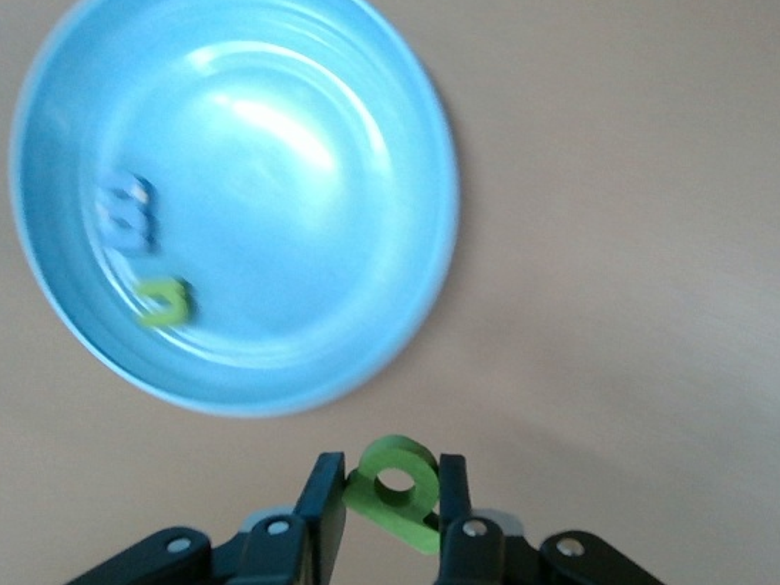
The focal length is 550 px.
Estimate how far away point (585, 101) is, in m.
0.246
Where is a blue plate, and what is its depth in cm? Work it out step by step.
Location: (235, 177)
Edge pixels: (13, 183), (456, 183)
Span in the image = 456 - 13 = 443 px
Physical span ≈ 19.9 cm
Depth = focal length · physical span / span in the image = 550 · 19.9 / 443 = 24.7 cm
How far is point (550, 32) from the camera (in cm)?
24.3
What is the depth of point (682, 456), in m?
0.264
